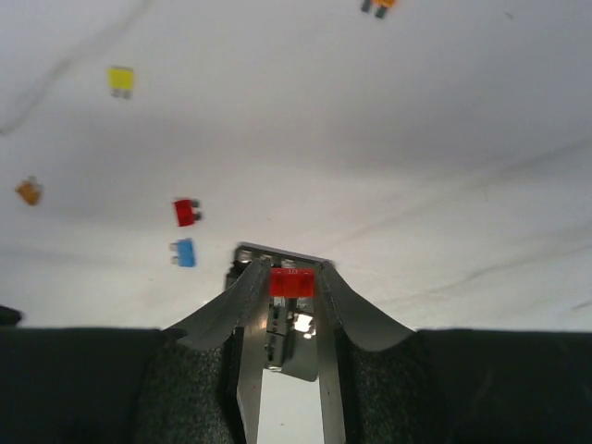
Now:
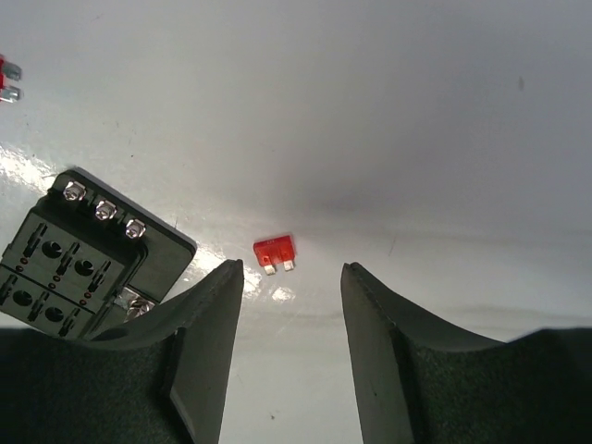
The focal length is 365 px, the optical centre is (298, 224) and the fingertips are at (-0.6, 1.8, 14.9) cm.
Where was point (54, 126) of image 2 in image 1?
[224, 223]
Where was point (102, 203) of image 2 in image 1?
[264, 258]
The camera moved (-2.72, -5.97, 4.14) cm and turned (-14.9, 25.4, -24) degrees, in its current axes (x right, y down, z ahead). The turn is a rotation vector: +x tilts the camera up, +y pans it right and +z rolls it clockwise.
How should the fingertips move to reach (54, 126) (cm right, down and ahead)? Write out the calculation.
Match in image 1: (224, 223)
Lens distortion: small
Corrected for the turn = (224, 223) rotated by (14.9, -25.4, 24) degrees = (52, 36)
Disparity in y = 36 - 126 = -90 px
Pixels from centre = 36 - 224 = -188 px
Depth = (focal length * move down - pixels from centre * move ahead) / disparity = (365 * (-5.97) - (-188) * 4.14) / (-90) = (-2179.05 - (-778.32)) / (-90) = -1400.73 / (-90) = 15.6 cm
Right of the camera ~ -10.6 cm
Down from the camera ~ -4.3 cm
From the fingertips = (right, down, depth) - fingertips = (-10.6, -4.3, 15.6) - (-0.6, 1.8, 14.9) = (-10.0, -6.1, 0.7) cm
Between the fingers? no
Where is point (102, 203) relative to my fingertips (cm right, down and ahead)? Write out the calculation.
Match in image 1: (264, 258)
Lens distortion: small
Corrected for the turn = (264, 258) rotated by (14.9, -25.4, 24) degrees = (92, 103)
Disparity in y = 103 - 203 = -100 px
Pixels from centre = 103 - 224 = -121 px
Depth = (focal length * move down - pixels from centre * move ahead) / disparity = (365 * (-5.97) - (-121) * 4.14) / (-100) = (-2179.05 - (-500.94)) / (-100) = -1678.11 / (-100) = 16.8 cm
Right of the camera = (x - centre x) * depth / focal length = (102 - 298) * 16.8 / 365 = -9.0 cm
Down from the camera = (y - centre y) * depth / focal length = (203 - 224) * 16.8 / 365 = -1.0 cm
From the fingertips = (right, down, depth) - fingertips = (-9.0, -1.0, 16.8) - (-0.6, 1.8, 14.9) = (-8.4, -2.8, 1.9) cm
Between the fingers? no
